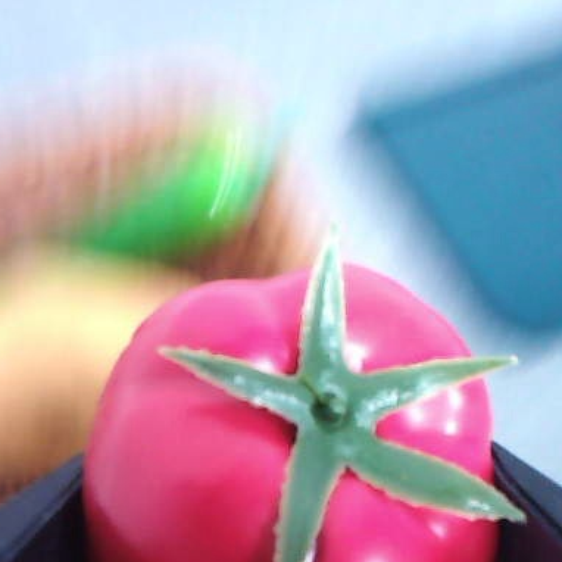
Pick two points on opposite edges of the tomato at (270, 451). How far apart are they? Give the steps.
True size ≈ 6.9 cm
Opposite edges: (89, 451), (489, 451)
Size in pixels = 489 - 89 = 400 px
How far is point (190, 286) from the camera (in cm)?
28.6
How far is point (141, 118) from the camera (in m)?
0.290
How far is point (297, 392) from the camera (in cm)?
10.8
